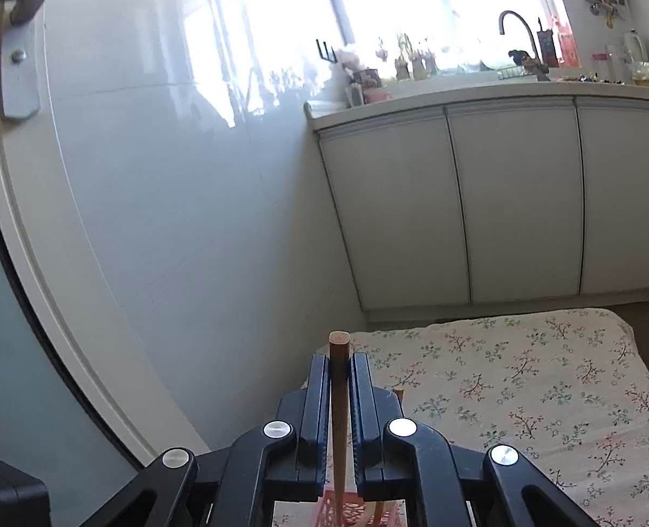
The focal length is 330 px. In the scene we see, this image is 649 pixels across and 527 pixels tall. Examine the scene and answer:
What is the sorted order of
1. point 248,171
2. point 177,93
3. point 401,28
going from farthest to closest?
1. point 401,28
2. point 248,171
3. point 177,93

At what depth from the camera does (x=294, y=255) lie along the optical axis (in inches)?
32.35

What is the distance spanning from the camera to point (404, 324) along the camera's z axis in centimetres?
117.7

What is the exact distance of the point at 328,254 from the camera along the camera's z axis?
100.7 cm

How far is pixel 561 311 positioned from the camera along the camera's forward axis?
0.506 metres

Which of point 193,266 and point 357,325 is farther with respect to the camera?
point 357,325

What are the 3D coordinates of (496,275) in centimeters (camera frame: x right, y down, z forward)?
(55.3, 3.5, 96.2)

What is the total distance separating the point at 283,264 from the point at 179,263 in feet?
1.023

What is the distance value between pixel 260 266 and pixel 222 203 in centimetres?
16.4

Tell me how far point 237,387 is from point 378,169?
0.725 metres

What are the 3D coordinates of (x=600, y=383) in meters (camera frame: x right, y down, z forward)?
(0.422, 0.179, 0.346)

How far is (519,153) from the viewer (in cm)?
78.2

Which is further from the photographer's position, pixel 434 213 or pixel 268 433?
pixel 434 213

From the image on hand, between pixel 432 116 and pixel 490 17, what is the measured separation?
89.9 centimetres

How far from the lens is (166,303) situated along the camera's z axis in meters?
0.461

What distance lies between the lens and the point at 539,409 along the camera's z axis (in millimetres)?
366

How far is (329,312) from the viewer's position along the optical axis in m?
0.972

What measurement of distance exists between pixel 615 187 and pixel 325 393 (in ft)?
3.583

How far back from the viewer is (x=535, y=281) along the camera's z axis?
3.005 ft

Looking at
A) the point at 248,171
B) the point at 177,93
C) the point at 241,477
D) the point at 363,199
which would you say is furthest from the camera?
the point at 363,199

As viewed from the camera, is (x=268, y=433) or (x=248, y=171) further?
(x=248, y=171)

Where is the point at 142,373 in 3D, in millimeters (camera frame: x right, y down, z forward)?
(-181, 105, 276)

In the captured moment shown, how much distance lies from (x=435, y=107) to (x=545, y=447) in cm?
85.4
